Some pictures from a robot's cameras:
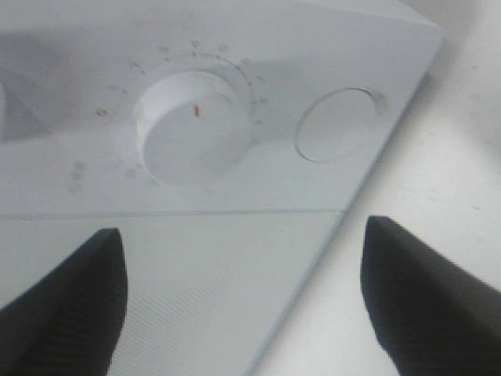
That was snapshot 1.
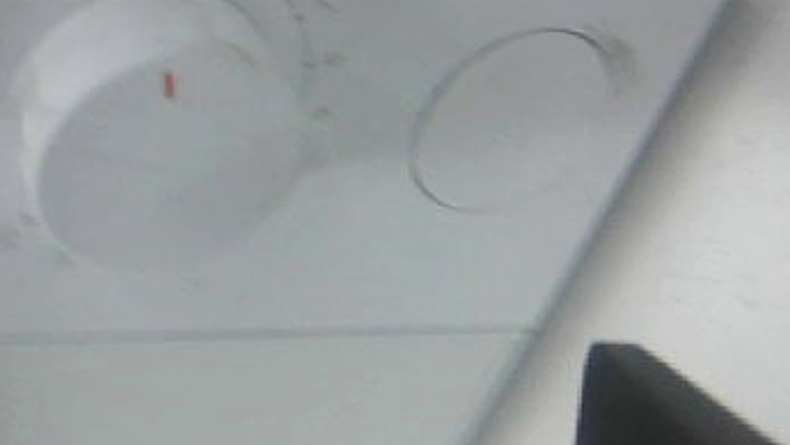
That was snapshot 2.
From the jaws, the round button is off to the right as seen in the photo.
